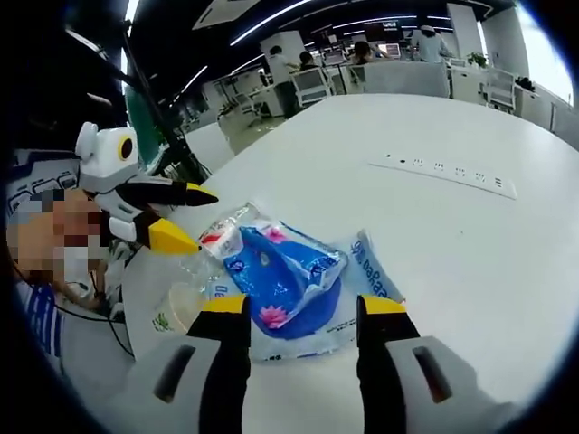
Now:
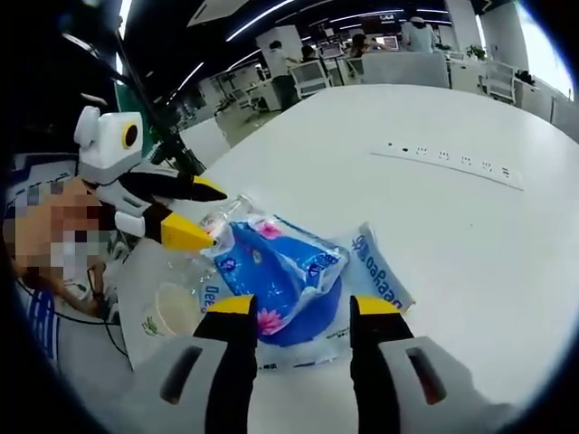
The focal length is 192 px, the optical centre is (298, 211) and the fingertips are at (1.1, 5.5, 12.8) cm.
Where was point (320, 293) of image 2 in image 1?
[322, 290]
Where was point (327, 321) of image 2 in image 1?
[328, 316]
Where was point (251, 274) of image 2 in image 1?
[259, 275]
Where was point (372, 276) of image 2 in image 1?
[368, 276]
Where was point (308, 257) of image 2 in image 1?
[311, 259]
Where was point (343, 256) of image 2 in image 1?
[342, 259]
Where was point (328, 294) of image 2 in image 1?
[329, 292]
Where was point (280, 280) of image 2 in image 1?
[285, 280]
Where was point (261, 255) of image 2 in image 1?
[269, 257]
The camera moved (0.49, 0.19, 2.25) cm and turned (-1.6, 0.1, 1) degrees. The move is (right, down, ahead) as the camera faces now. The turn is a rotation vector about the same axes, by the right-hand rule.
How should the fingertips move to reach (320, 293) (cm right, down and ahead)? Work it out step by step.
Match in image 1: (322, 290)
Lens distortion: small
With the camera's turn undone = (322, 290) rotated by (1.6, -0.1, -1) degrees = (323, 283)
Disparity in y = 283 - 293 = -10 px
Pixels from centre = 283 - 211 = 72 px
Depth = (focal length * move down - pixels from centre * move ahead) / disparity = (192 * 0.19 - 72 * 2.25) / (-10) = (36.48 - 162) / (-10) = -125.52 / (-10) = 12.6 cm
Right of the camera ≈ 1.5 cm
Down from the camera ≈ 5.8 cm
From the fingertips = (right, down, depth) - fingertips = (1.5, 5.8, 12.6) - (1.1, 5.5, 12.8) = (0.4, 0.3, -0.2) cm
Between the fingers? yes
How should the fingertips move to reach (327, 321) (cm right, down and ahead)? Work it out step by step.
Match in image 1: (328, 316)
Lens distortion: significant, but it mostly cancels in the depth
With the camera's turn undone = (328, 316) rotated by (1.6, -0.1, -1) degrees = (329, 309)
Disparity in y = 309 - 321 = -12 px
Pixels from centre = 309 - 211 = 98 px
Depth = (focal length * move down - pixels from centre * move ahead) / disparity = (192 * 0.19 - 98 * 2.25) / (-12) = (36.48 - 220.5) / (-12) = -184.02 / (-12) = 15.3 cm
Right of the camera ≈ 2.7 cm
Down from the camera ≈ 10.0 cm
From the fingertips = (right, down, depth) - fingertips = (2.7, 10.0, 15.3) - (1.1, 5.5, 12.8) = (1.6, 4.5, 2.5) cm
Between the fingers? no
